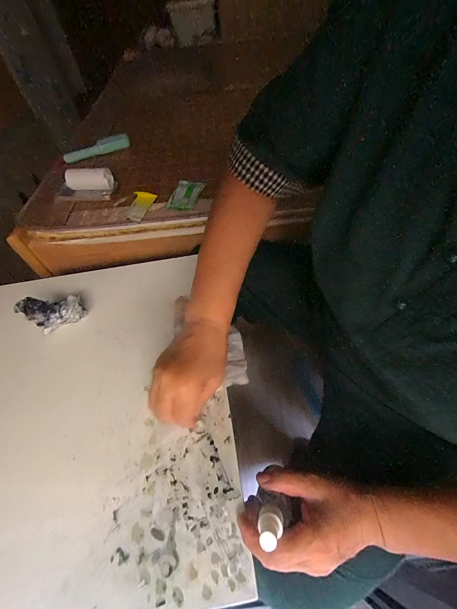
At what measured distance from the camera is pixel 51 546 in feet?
0.847

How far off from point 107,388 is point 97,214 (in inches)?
15.66

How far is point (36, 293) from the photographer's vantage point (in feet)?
1.420

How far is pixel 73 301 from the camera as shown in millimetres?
402

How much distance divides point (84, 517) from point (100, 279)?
33.4 centimetres

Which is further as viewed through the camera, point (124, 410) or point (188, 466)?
point (124, 410)

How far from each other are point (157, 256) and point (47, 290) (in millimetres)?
246

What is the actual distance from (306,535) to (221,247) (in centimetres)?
28.9

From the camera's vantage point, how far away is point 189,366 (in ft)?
0.868

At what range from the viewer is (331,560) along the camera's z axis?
0.747ft

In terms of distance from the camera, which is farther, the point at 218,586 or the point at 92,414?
the point at 92,414

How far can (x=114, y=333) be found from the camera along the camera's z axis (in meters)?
0.404

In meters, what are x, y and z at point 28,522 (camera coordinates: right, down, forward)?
(-0.215, 0.234, 0.278)

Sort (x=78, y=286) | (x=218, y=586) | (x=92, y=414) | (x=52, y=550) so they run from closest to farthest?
(x=218, y=586) < (x=52, y=550) < (x=92, y=414) < (x=78, y=286)

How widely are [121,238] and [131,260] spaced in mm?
59

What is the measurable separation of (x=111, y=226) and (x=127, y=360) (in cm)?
32.7

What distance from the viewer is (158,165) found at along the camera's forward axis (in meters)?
0.641

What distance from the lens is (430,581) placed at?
0.305m

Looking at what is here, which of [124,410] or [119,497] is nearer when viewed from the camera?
[119,497]

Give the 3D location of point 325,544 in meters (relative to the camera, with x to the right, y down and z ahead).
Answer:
(0.084, 0.209, 0.226)

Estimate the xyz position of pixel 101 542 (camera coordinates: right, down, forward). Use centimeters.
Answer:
(-12.5, 23.3, 25.4)

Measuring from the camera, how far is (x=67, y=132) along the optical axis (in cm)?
55.6

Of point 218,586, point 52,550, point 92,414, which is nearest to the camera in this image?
point 218,586
